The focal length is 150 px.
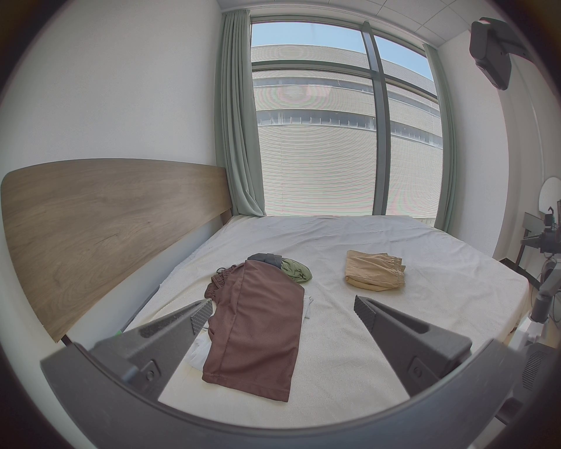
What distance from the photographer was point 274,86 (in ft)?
3.953

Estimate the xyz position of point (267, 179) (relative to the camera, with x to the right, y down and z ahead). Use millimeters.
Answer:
(-126, -454, 1458)

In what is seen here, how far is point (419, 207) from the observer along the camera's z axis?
145.8 cm

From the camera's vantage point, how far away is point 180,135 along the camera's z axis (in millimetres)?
718

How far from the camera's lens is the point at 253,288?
423mm

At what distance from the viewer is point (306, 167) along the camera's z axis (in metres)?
1.448

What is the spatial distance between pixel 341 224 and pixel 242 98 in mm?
1417

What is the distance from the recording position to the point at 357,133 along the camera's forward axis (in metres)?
1.360

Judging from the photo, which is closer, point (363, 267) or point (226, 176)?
point (363, 267)

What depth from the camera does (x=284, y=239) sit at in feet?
3.003

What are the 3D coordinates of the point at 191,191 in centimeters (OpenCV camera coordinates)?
(-52.5, -20.2, 80.5)

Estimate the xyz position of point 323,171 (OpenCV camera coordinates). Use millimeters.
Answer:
(442, -553, 1467)

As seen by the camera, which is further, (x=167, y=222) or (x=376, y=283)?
(x=167, y=222)

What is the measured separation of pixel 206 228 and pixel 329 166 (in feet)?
4.205

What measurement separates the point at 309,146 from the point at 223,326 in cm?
154.6

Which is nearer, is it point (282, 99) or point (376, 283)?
point (376, 283)

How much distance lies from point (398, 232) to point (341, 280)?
0.814 m

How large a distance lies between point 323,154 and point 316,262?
1.189 meters

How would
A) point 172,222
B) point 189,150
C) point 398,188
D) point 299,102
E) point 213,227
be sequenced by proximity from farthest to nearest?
point 398,188, point 299,102, point 213,227, point 189,150, point 172,222

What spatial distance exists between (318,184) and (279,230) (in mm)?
752

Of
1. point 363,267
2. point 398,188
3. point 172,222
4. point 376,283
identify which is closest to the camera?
point 376,283

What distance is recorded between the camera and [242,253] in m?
0.732

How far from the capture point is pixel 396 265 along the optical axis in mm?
511
